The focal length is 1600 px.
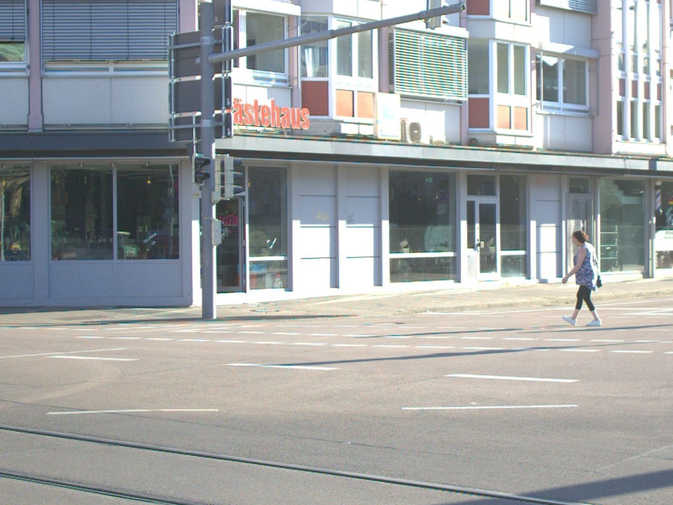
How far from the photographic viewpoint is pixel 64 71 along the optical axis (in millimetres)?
34505

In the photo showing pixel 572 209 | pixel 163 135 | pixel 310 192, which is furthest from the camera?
pixel 572 209

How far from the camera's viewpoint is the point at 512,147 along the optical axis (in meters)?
43.1

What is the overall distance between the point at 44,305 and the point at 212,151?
5.64 meters

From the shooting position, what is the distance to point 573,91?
46.5 m

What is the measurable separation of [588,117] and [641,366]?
30.0 metres

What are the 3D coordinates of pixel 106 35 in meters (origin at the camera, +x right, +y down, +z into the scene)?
(-4.93, -4.62, 34.28)

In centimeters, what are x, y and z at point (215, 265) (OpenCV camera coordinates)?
(-266, 28, 3523)

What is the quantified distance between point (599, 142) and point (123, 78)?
17956 millimetres

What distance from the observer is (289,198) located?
45.8 metres

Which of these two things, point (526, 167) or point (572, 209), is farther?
point (572, 209)

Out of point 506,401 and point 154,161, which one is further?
point 154,161

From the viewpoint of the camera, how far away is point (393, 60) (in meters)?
39.5

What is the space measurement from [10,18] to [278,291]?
28.0ft

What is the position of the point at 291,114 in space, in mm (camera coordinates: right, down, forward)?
(-1000, -3036, 35538)

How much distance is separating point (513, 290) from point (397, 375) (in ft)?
82.8

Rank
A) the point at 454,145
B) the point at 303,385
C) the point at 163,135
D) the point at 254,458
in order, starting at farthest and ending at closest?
1. the point at 454,145
2. the point at 163,135
3. the point at 303,385
4. the point at 254,458

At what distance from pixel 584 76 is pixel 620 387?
110ft

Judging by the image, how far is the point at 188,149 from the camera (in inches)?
1340

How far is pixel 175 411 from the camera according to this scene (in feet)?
45.0

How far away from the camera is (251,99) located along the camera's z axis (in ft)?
118

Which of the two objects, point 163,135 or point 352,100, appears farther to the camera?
point 352,100

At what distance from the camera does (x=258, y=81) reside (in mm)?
36385
